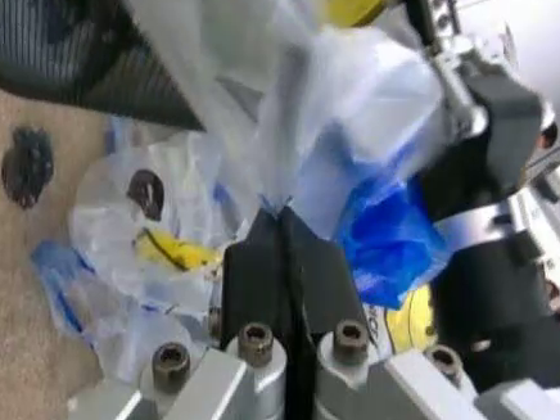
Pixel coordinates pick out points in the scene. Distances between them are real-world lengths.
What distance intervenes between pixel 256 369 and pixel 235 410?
14 millimetres

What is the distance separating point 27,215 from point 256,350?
1.559 feet

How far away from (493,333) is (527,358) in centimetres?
1.5

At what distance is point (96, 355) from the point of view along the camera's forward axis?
525mm

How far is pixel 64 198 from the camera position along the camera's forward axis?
51.6cm

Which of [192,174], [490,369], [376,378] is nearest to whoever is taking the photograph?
[376,378]

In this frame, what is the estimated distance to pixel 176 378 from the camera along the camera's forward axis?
0.08m

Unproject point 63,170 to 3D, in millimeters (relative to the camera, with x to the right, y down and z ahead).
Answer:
(-283, -39, 519)

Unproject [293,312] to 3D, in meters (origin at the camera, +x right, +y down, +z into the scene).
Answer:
(0.003, 0.019, 0.102)

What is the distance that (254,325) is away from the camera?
91mm

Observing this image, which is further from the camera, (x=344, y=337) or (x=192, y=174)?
(x=192, y=174)

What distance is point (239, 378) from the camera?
0.07 m

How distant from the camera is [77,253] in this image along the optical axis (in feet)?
1.60

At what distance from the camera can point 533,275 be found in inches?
7.85

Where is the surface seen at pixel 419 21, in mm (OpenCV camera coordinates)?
(76, -78, 241)

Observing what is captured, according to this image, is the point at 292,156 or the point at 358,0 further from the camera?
the point at 358,0

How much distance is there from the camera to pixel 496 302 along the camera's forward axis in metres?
0.20

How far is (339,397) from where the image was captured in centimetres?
8.5

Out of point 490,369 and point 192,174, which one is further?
point 192,174

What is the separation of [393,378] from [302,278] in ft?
0.12

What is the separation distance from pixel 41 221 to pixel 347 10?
1.352 feet

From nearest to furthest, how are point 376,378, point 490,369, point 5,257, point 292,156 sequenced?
point 376,378
point 292,156
point 490,369
point 5,257

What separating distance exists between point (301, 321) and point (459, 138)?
0.13m
